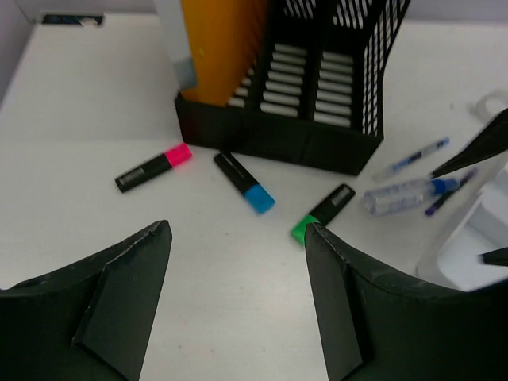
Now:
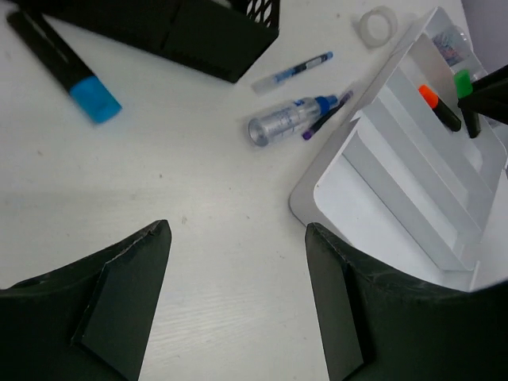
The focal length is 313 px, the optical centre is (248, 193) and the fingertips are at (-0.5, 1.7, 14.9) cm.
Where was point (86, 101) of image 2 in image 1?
[253, 200]
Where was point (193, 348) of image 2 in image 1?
out of view
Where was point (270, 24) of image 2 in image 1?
[377, 131]
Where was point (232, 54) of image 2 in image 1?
[352, 156]
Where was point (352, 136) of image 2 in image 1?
[477, 206]
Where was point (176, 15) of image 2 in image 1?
[308, 139]
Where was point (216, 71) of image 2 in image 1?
[341, 169]
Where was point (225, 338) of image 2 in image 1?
out of view
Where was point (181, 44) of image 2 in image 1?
[314, 156]
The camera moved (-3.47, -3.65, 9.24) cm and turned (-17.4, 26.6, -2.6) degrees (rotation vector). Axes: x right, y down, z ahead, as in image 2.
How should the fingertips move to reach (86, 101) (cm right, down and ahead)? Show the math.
In image 1: (253, 200)
Lens distortion: small, but there's too little parallax to triangulate reliably
Depth ≈ 24.9 cm
Right of the camera = (x − centre x) × depth / focal length = (86 − 248) × 24.9 / 313 = -12.9 cm
Down from the camera = (y − centre y) × depth / focal length = (101 − 193) × 24.9 / 313 = -7.3 cm
From the fingertips = (right, down, depth) − fingertips = (-12.9, -7.3, 24.9) − (-0.5, 1.7, 14.9) = (-12.4, -9.0, 10.0) cm
Between the fingers? no
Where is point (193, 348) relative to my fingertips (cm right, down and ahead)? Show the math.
In image 1: out of view, so can't triangulate
Depth ≈ 26.8 cm
Right of the camera = (x − centre x) × depth / focal length = (193 − 248) × 26.8 / 313 = -4.7 cm
Down from the camera = (y − centre y) × depth / focal length = (348 − 193) × 26.8 / 313 = 13.3 cm
From the fingertips = (right, down, depth) − fingertips = (-4.7, 13.3, 26.8) − (-0.5, 1.7, 14.9) = (-4.2, 11.6, 11.9) cm
Between the fingers? no
